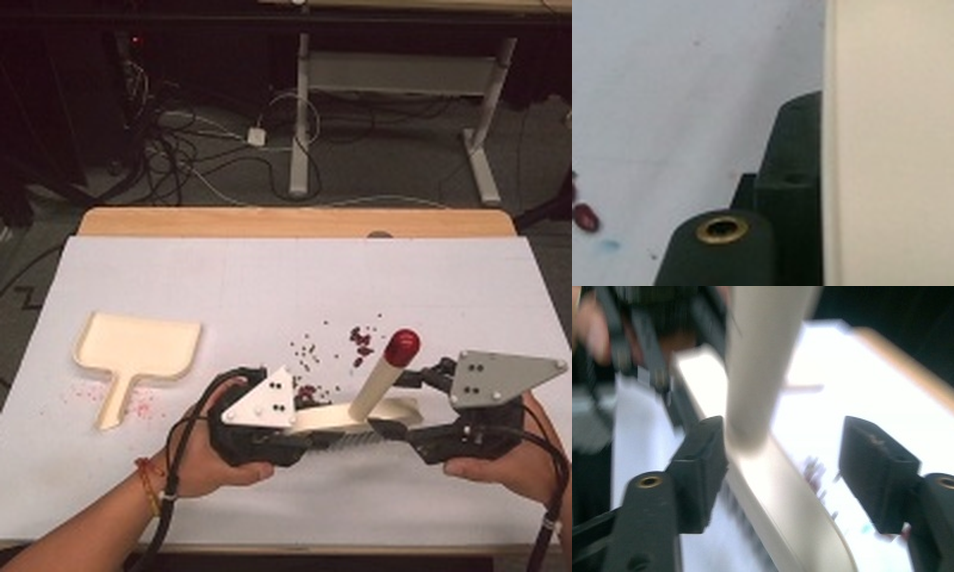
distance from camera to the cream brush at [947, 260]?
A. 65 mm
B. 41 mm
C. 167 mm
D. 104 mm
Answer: A.
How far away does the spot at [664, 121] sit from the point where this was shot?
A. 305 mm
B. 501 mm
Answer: A.
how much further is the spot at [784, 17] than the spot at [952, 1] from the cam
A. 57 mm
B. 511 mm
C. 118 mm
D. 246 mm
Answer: D.
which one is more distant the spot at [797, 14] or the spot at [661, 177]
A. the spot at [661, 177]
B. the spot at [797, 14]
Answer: B.
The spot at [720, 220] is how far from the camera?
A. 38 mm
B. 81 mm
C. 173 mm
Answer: B.
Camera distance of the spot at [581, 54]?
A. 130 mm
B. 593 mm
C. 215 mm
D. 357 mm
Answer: D.
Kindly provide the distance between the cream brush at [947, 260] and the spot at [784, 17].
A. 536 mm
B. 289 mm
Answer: B.
